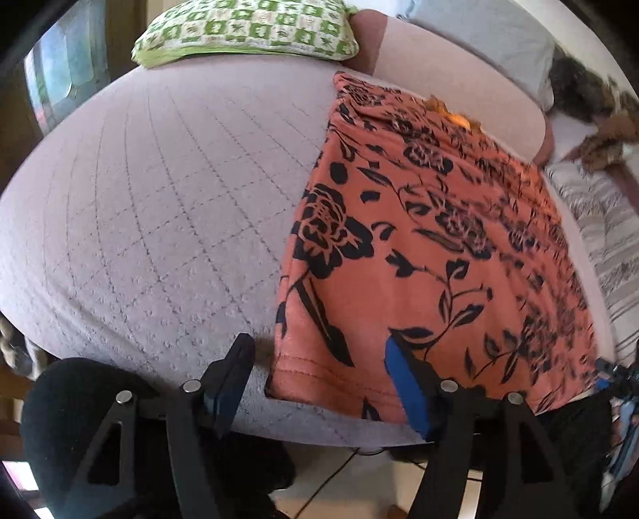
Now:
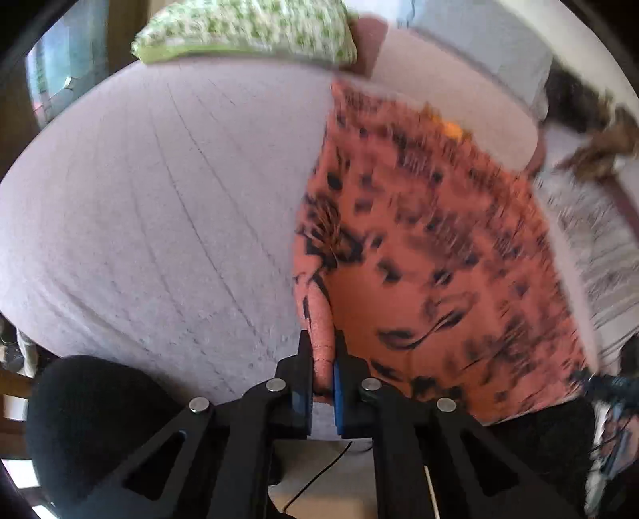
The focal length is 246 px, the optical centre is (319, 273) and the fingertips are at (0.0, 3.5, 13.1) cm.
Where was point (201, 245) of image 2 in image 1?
[201, 246]
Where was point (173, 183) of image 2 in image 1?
[173, 184]
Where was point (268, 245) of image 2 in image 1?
[269, 243]
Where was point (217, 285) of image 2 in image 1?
[216, 285]
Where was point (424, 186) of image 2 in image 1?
[433, 177]
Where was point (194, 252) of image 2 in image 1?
[193, 252]
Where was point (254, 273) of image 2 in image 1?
[255, 273]
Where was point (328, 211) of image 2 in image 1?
[332, 205]
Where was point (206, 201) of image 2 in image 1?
[207, 201]
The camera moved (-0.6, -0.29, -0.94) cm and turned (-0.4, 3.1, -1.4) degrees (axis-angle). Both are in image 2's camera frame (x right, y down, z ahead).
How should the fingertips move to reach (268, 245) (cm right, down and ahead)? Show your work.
Same point in image 1: (269, 243)
Lens distortion: small
Without the rotation = (269, 243) rotated by (0.4, -3.1, 1.4) degrees = (256, 239)
Parallax in x = 256 − 268 = -12 px
Pixels from centre = 256 − 319 = -63 px
Depth = (focal length × move right − pixels from centre × move ahead) / parallax = (246 × (-0.6) − (-63) × (-0.94)) / (-12) = (-147.6 − 59.22) / (-12) = -206.82 / (-12) = 17.2 cm
Right of the camera = (x − centre x) × depth / focal length = (268 − 319) × 17.2 / 246 = -3.6 cm
Down from the camera = (y − centre y) × depth / focal length = (245 − 273) × 17.2 / 246 = -2.0 cm
Offset = (right, down, depth) − fingertips = (-3.6, -2.0, 17.2) − (0.0, 3.5, 13.1) = (-3.6, -5.5, 4.1) cm
Would closing now pinch that exact spot? no
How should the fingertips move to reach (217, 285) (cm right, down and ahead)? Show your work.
Same point in image 1: (216, 285)
Lens distortion: small
Without the rotation = (216, 285) rotated by (0.4, -3.1, 1.4) degrees = (200, 281)
Parallax in x = 200 − 217 = -17 px
Pixels from centre = 200 − 319 = -119 px
Depth = (focal length × move right − pixels from centre × move ahead) / parallax = (246 × (-0.6) − (-119) × (-0.94)) / (-17) = (-147.6 − 111.86) / (-17) = -259.46 / (-17) = 15.3 cm
Right of the camera ≈ -6.8 cm
Down from the camera ≈ 0.8 cm
Offset = (right, down, depth) − fingertips = (-6.8, 0.8, 15.3) − (0.0, 3.5, 13.1) = (-6.8, -2.7, 2.2) cm
Would closing now pinch that exact spot? no
